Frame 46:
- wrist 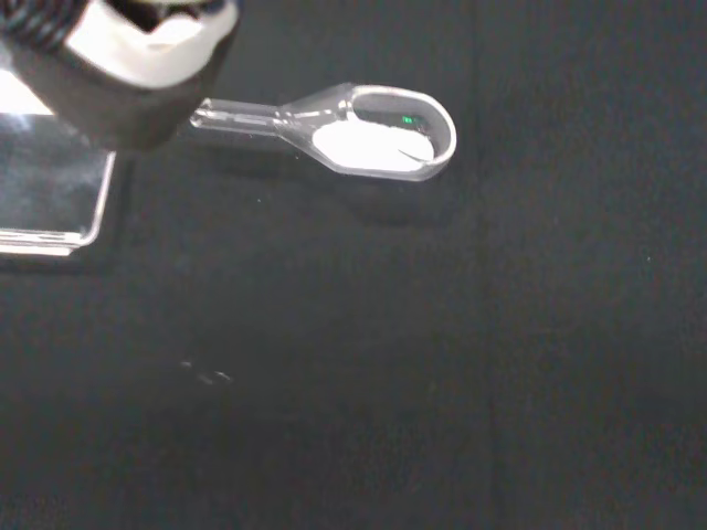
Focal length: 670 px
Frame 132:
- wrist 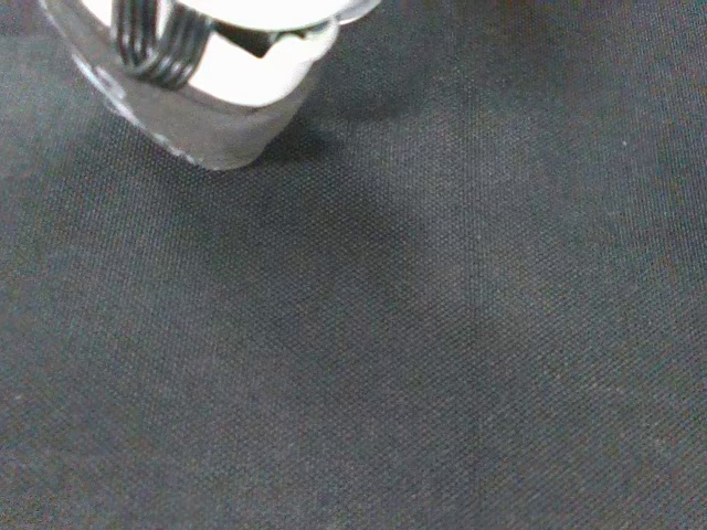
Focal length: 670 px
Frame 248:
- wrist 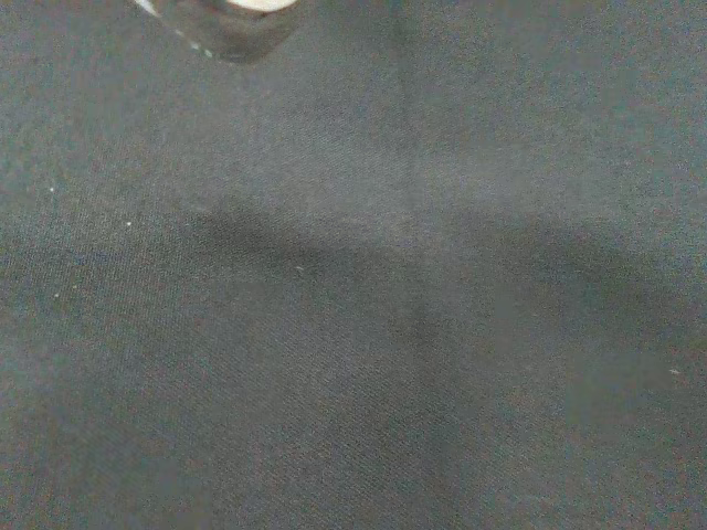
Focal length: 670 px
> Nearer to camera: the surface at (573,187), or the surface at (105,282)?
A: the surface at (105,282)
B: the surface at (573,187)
A
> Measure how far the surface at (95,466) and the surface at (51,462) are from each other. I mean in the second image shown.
0.6 centimetres
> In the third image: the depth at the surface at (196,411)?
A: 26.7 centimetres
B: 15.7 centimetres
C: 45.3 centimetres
B
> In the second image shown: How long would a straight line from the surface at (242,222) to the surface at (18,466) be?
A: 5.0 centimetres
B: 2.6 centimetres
A
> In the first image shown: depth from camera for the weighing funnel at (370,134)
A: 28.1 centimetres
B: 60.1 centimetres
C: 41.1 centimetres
A
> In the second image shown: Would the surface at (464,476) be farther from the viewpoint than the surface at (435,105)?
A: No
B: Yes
A
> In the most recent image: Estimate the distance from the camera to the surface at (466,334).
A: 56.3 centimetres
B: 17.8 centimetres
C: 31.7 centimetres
B
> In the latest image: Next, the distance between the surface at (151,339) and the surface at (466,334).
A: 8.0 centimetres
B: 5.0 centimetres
A
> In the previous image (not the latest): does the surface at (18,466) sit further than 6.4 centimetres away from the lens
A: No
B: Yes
B
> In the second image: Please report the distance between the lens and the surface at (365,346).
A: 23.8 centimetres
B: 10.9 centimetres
B
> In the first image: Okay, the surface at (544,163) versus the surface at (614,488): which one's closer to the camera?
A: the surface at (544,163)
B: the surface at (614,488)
B
